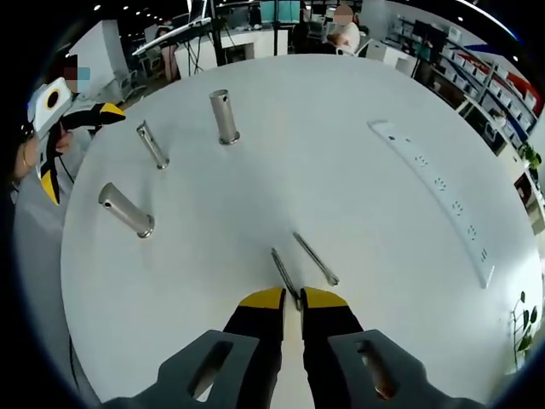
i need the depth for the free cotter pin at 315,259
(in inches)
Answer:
5.4 in
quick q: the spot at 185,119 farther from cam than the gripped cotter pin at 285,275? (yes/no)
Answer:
Yes
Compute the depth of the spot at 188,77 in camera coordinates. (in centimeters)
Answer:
36.2 cm
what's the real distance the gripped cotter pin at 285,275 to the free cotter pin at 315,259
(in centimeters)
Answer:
2.6 cm
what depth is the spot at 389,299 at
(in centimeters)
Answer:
11.8 cm
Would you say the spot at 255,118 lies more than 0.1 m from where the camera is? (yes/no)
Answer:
Yes
